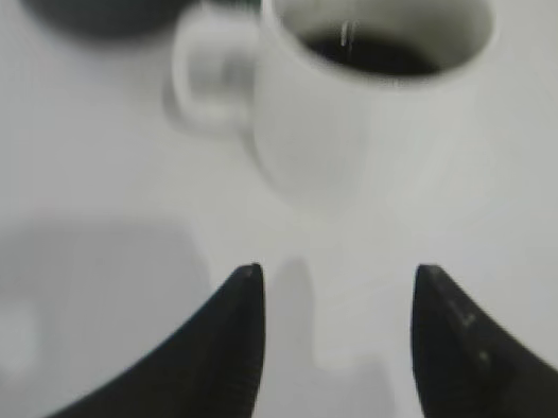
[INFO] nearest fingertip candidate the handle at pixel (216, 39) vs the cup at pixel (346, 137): cup
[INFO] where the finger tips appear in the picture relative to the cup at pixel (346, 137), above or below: below
